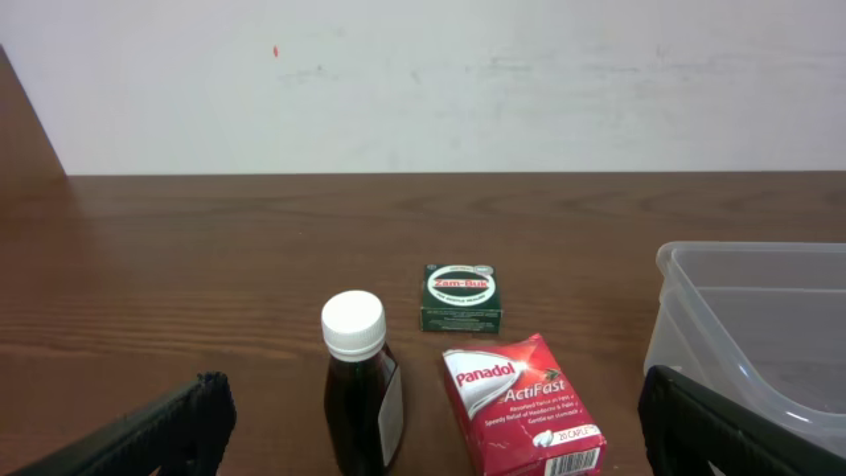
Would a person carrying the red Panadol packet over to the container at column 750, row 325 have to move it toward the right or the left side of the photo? Right.
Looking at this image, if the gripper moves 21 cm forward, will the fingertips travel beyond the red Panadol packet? Yes.
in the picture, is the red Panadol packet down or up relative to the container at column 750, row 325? Down.
